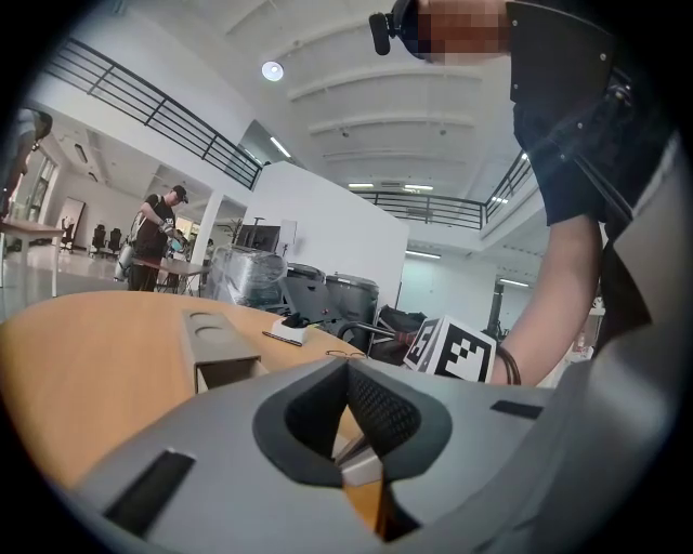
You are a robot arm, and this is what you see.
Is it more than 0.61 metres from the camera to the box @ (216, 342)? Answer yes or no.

no

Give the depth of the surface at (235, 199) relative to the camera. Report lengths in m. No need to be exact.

3.7 metres

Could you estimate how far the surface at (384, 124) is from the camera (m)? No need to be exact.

4.1 metres

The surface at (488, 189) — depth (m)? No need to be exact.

4.5 metres

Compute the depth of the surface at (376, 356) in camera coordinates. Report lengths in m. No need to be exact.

1.6 metres

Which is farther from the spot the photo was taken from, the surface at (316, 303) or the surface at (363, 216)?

the surface at (363, 216)

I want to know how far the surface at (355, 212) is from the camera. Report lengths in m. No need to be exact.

2.9 metres

